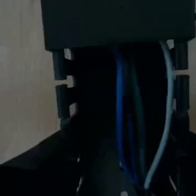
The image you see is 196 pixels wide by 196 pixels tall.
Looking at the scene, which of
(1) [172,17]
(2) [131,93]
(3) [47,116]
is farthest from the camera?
(3) [47,116]

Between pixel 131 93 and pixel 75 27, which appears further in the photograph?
pixel 131 93

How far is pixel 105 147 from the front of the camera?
102 millimetres

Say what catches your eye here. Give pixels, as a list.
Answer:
- cables (141, 125)

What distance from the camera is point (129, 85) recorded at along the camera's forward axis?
0.088 m

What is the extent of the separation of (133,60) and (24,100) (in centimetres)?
7.6

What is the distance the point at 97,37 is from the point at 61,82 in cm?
5.2

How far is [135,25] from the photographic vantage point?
6.4 centimetres

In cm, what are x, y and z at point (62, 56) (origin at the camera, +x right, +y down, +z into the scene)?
(-1.5, -1.7, 7.5)

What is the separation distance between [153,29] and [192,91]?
0.056 meters

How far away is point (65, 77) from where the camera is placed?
0.078 meters

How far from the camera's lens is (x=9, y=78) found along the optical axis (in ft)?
0.387

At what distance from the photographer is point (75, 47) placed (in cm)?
6.8

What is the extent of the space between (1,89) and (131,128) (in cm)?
8.9

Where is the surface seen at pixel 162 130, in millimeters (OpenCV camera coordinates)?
(34, 17, 91)

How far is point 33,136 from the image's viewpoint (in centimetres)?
12.0

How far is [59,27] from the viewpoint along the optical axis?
0.221ft

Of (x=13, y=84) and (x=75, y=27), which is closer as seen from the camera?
(x=75, y=27)
